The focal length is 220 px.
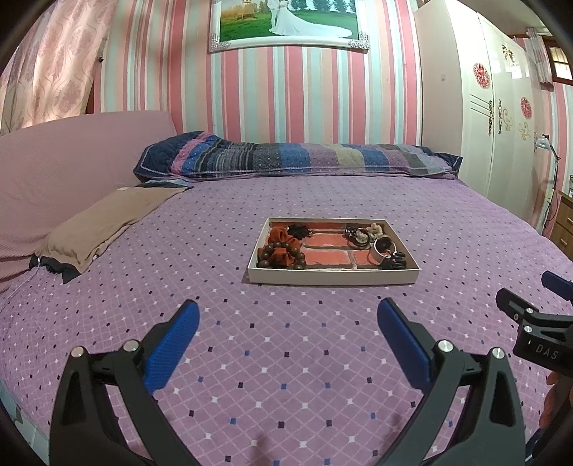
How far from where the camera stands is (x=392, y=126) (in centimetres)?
165.8

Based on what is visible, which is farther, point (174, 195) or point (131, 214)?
point (174, 195)

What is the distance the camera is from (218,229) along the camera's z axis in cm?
63.3

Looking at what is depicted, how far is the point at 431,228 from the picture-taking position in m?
0.602

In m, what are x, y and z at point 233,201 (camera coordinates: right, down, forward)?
(-0.207, -0.130, 0.836)

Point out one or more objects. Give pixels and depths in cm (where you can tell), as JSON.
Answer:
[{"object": "orange scrunchie", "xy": [283, 238], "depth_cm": 48.8}, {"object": "bead bracelet", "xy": [266, 252]}, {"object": "tray", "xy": [333, 276], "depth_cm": 38.8}, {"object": "bed", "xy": [286, 376], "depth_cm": 23.9}, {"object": "bangle", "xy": [380, 249]}]

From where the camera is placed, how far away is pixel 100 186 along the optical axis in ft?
2.773

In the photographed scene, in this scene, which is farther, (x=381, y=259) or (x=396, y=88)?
(x=396, y=88)

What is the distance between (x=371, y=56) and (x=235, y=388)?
224.1 cm

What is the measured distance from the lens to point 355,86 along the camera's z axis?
151.2cm

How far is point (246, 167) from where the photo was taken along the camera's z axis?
1206 mm

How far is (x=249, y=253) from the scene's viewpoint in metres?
0.511

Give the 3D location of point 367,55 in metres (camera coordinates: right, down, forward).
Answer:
(0.701, -1.566, 1.357)

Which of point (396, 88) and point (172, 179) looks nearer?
point (172, 179)

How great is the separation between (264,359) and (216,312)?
0.397ft

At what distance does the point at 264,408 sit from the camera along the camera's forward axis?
0.197m

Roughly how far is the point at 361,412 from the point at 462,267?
1.420 ft

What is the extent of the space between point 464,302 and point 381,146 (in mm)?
1458
